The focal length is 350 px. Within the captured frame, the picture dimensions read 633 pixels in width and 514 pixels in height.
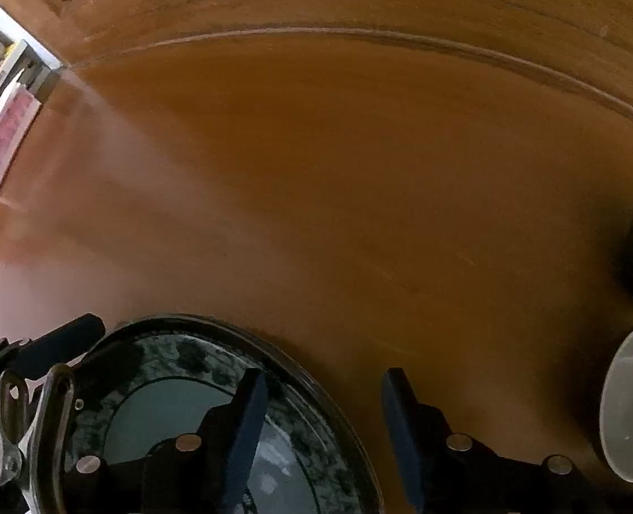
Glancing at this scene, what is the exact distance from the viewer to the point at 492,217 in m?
0.132

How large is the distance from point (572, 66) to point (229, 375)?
8.95 inches

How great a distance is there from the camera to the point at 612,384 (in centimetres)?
7.4

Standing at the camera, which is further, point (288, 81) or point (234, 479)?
point (288, 81)

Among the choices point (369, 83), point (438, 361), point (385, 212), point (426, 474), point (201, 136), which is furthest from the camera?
point (201, 136)

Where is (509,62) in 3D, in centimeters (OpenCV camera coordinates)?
(10.5, -11.2, 14.9)

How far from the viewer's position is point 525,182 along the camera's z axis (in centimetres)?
13.2

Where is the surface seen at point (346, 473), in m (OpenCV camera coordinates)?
(0.009, 0.071, 0.098)

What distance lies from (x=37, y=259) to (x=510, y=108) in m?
0.339

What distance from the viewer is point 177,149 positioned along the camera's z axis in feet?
0.634

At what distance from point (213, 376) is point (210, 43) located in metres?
0.239

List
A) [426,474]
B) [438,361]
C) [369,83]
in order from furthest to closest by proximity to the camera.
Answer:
1. [369,83]
2. [438,361]
3. [426,474]

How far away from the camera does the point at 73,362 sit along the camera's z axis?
155 millimetres

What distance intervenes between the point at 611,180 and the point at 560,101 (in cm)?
5.1

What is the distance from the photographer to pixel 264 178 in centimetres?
16.8

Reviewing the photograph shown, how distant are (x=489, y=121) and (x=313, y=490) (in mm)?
178

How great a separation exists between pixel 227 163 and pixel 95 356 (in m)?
0.119

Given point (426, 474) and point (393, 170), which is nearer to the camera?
point (426, 474)

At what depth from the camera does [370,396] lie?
12.4 centimetres

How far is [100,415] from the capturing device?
136 millimetres

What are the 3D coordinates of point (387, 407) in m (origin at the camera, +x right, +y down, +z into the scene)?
(0.023, 0.049, 0.103)

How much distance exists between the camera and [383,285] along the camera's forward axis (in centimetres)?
13.6

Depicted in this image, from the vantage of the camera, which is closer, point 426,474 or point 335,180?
point 426,474
